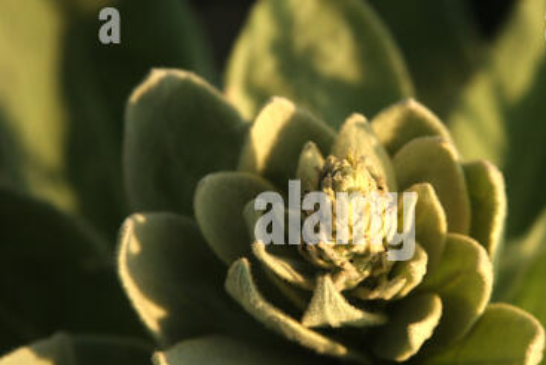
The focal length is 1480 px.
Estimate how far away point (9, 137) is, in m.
0.613
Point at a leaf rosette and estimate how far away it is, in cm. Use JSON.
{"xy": [328, 291], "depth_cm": 43.2}
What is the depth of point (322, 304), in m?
0.436
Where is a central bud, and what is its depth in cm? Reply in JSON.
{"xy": [351, 222], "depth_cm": 42.3}
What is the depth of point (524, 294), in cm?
51.7
